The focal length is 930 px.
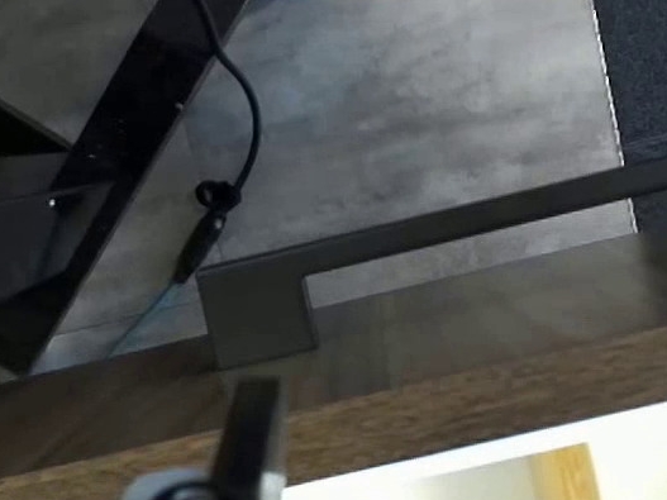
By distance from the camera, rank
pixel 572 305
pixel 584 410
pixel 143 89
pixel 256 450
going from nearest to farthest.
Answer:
pixel 256 450, pixel 584 410, pixel 572 305, pixel 143 89

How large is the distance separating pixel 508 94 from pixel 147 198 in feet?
1.39

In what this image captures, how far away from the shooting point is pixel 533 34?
3.383 feet

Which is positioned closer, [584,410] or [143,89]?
[584,410]

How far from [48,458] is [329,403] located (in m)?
0.08

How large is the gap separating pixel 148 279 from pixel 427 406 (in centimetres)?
87.7

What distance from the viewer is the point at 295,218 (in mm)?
1065

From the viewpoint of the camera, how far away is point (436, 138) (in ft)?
3.43

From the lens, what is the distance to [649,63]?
3.318 feet

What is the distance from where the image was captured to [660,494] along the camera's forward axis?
349 mm

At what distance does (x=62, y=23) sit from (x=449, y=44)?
1.400 feet

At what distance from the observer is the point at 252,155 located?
3.446 feet

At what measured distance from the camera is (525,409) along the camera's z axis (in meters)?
0.24

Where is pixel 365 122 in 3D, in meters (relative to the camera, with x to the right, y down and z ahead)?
(0.036, -0.143, 1.053)

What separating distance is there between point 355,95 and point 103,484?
84.6 cm

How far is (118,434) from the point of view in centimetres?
26.4

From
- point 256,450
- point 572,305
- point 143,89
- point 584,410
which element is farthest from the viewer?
point 143,89

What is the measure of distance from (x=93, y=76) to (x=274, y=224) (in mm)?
257

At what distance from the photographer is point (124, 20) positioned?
41.03 inches

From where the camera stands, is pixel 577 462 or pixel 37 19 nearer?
pixel 577 462

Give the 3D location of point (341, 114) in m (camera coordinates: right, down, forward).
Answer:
(0.009, -0.151, 1.055)

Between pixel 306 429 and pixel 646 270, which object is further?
pixel 646 270

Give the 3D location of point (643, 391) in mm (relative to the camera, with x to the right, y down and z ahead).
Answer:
(81, 37, 238)
